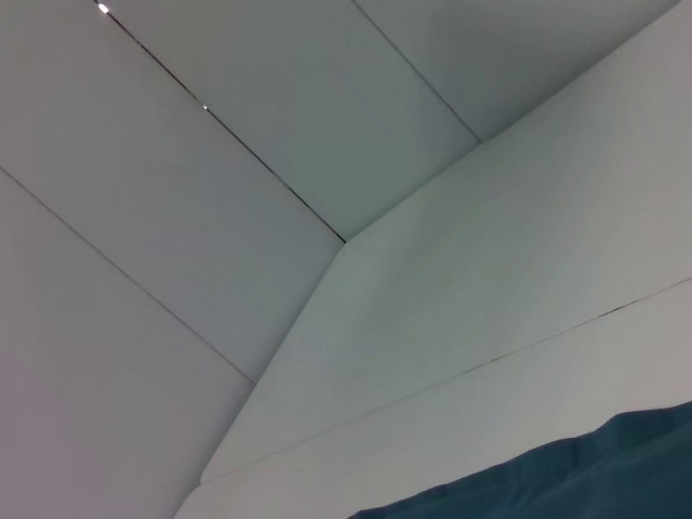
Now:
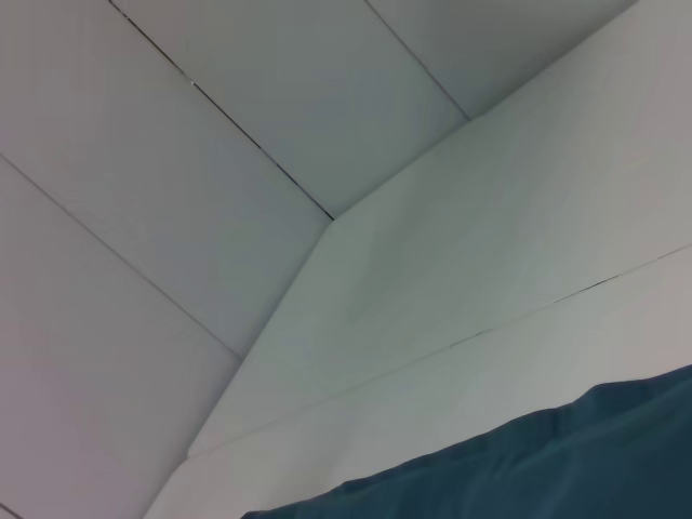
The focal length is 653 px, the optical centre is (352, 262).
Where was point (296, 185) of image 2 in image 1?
[308, 208]
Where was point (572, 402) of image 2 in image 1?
[593, 431]
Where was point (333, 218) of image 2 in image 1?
[345, 241]
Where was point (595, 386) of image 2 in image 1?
[617, 415]
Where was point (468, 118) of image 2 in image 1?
[480, 140]
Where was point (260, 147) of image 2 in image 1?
[271, 171]
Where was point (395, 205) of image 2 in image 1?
[407, 228]
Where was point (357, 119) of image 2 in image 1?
[368, 142]
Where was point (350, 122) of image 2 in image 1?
[362, 145]
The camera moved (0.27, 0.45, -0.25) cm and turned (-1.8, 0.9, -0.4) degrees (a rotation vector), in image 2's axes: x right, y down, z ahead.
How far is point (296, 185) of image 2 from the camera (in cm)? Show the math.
In image 1: (308, 208)
Lens distortion: small
With the camera's turn undone = (308, 208) rotated by (1.8, -0.9, 0.4) degrees = (298, 187)
Parallax in x = 298 - 296 = 2 px, too small to triangulate
Depth ≈ 131.8 cm
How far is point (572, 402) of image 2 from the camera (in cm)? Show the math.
In image 1: (593, 431)
Lens distortion: small
With the camera's turn undone = (593, 431) rotated by (1.8, -0.9, 0.4) degrees = (579, 410)
Parallax in y = 410 - 402 = 8 px, too small to triangulate
Depth ≈ 40.8 cm
